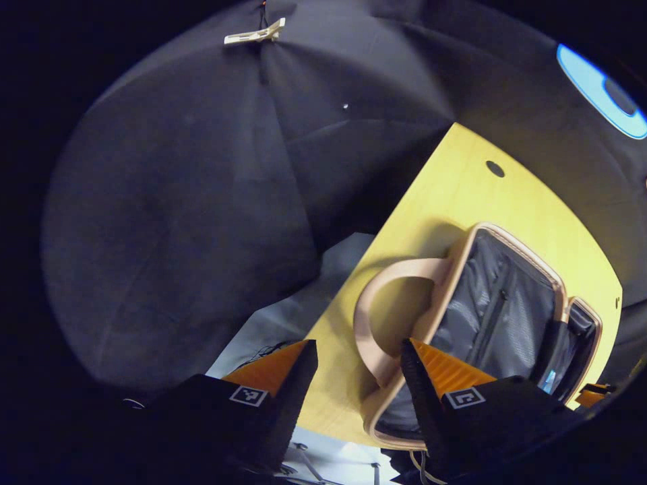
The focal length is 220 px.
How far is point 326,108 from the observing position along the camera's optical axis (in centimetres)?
36.4

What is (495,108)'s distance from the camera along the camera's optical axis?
0.285 m

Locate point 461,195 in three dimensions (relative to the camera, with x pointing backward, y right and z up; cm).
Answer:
(-31.9, 24.2, 10.0)

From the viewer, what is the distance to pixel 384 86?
1.122 feet

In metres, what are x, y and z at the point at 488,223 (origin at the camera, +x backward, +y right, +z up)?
(-0.206, 0.198, 0.029)

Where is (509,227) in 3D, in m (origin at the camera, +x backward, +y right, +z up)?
(-0.293, 0.345, 0.036)

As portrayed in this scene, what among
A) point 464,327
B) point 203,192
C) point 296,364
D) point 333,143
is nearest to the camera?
point 296,364

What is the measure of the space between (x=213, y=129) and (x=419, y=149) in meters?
0.541

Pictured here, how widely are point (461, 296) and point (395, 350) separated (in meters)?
0.099

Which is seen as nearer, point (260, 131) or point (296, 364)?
point (296, 364)

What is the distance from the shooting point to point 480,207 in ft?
1.014

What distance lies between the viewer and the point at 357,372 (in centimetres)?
19.7

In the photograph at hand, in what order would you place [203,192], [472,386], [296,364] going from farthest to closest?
[203,192]
[296,364]
[472,386]

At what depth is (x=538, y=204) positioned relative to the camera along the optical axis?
12.52 inches

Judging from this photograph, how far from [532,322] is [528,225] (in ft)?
0.856

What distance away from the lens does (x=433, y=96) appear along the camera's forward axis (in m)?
0.366

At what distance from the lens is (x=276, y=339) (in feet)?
2.930

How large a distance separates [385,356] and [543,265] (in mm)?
268

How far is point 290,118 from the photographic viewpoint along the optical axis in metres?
0.349

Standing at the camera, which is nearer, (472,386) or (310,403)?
(472,386)

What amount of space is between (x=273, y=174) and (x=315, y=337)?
1.099 feet

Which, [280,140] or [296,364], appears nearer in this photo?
[296,364]

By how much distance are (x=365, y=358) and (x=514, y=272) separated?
226 millimetres
